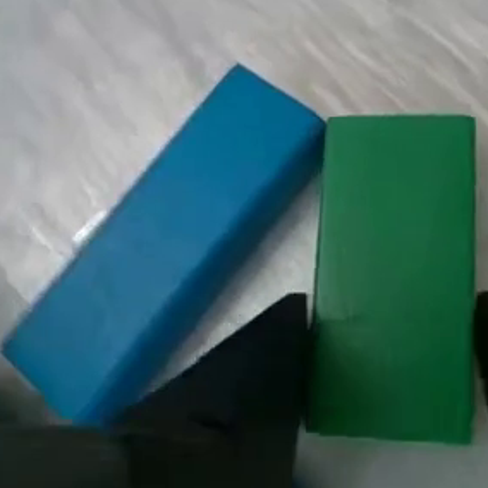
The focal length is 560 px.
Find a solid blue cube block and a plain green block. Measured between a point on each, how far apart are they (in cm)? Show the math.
Solid blue cube block: at (103, 329), depth ≈ 10.2 cm
Plain green block: at (397, 212), depth ≈ 9.6 cm
Difference across the image ≈ 5.7 cm
Depth difference = 10.2 - 9.6 = 0.6 cm
Straight-line distance = √(difference across the image² + depth difference²) = √(5.7² + 0.6²) = 5.7 cm
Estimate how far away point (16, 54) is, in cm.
13.7
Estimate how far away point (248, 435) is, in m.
0.067
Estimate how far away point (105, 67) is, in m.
0.132
